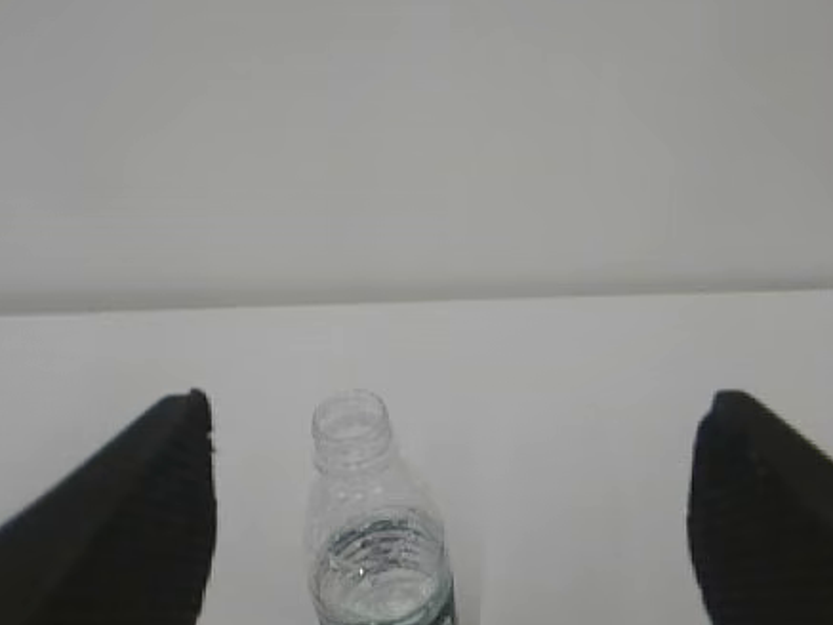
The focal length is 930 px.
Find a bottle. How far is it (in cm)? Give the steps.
Position in the image: (384, 599)
Endpoints: (310, 570), (447, 547)
Span in the image = √((447 - 310)² + (570 - 547)²) = 139 px
True span ≈ 5.5 cm
Depth = focal length × true span / span in the image = 930 × 5.5 / 139 = 36.8 cm
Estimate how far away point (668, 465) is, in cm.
54.0
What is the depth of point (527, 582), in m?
0.48
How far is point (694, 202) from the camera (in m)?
0.66
